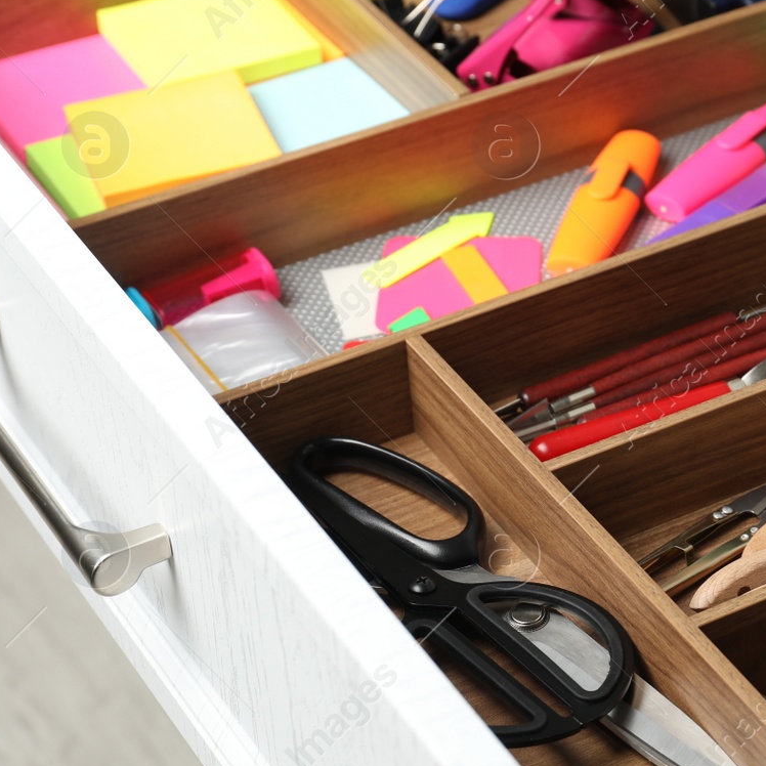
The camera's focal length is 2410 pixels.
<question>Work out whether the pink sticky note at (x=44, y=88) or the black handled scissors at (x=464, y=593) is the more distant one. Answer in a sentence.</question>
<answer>In this photo, of the pink sticky note at (x=44, y=88) and the black handled scissors at (x=464, y=593), the more distant one is the pink sticky note.</answer>
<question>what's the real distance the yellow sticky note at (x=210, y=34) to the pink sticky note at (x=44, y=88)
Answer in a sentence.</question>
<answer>The distance from the yellow sticky note at (x=210, y=34) to the pink sticky note at (x=44, y=88) is 7.6 cm.</answer>
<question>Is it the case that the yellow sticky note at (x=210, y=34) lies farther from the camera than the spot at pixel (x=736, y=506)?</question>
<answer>Yes</answer>
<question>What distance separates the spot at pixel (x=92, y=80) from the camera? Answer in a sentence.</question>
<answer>The picture puts the spot at pixel (x=92, y=80) at a depth of 104.2 cm.</answer>
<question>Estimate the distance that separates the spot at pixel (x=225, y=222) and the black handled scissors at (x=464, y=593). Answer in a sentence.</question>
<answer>The straight-line distance between the spot at pixel (x=225, y=222) and the black handled scissors at (x=464, y=593) is 22.7 cm.</answer>
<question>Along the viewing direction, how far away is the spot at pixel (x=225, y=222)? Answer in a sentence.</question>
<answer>The spot at pixel (x=225, y=222) is at a depth of 92.9 cm.</answer>
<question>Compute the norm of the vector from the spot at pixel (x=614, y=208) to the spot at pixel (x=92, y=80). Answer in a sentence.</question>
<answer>As the crow flies, the spot at pixel (x=614, y=208) to the spot at pixel (x=92, y=80) is 25.0 cm.</answer>
